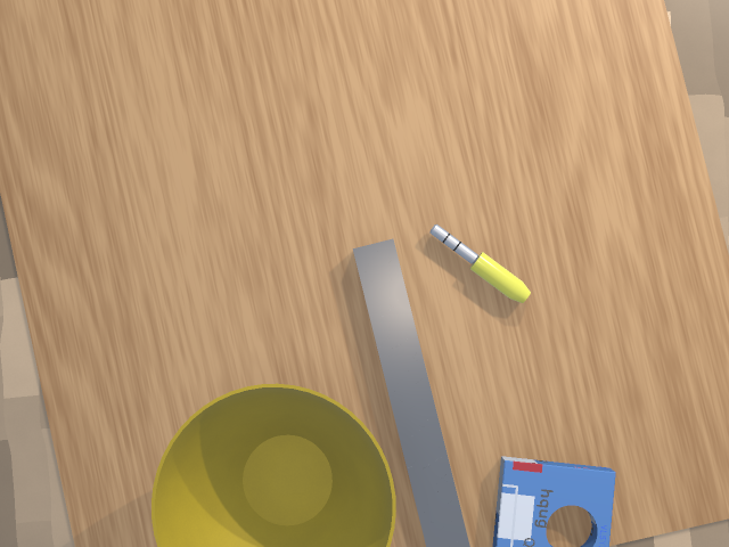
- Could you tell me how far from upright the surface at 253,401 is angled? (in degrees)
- roughly 26°
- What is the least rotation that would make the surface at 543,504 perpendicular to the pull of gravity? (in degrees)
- roughly 0°
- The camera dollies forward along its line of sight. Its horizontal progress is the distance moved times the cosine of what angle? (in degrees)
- roughly 87°
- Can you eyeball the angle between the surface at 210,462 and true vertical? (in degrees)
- roughly 32°
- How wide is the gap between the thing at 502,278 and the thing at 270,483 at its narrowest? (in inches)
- roughly 4 inches
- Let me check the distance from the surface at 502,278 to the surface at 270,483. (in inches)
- roughly 7 inches
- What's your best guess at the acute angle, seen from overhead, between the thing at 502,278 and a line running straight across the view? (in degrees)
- roughly 37°
